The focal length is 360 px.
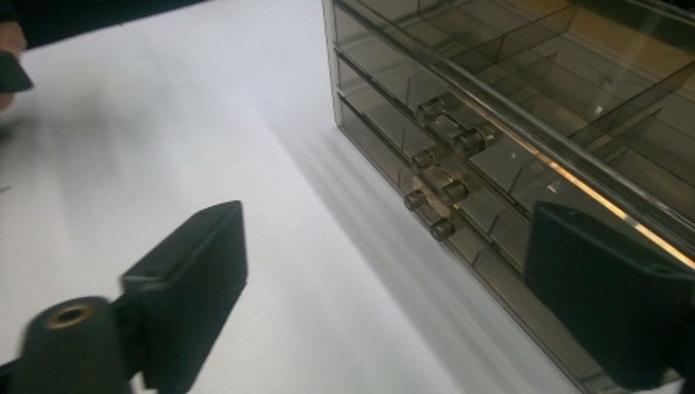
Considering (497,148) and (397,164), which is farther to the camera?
(397,164)

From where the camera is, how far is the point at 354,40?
0.206 metres

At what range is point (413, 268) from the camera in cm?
21.0

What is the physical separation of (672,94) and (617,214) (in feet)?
0.394

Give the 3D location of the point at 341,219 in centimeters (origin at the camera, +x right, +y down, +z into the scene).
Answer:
(-0.4, 1.5, 23.5)

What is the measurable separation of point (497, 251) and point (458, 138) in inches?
2.53

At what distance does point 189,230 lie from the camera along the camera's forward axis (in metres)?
0.076

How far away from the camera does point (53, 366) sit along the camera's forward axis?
0.148 ft

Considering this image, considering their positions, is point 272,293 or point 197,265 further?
point 272,293

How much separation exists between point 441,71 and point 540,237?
91 mm

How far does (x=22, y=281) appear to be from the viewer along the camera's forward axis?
219mm

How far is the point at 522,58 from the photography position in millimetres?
218

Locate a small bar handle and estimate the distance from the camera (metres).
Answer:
(443, 187), 0.179 metres

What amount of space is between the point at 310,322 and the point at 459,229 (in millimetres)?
97

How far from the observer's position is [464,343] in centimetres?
18.3

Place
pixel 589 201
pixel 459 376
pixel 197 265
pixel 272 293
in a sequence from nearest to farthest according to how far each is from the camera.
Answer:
1. pixel 197 265
2. pixel 589 201
3. pixel 459 376
4. pixel 272 293

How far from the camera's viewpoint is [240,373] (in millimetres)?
181

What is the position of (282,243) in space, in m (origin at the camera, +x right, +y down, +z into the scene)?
(-0.041, 0.030, 0.226)
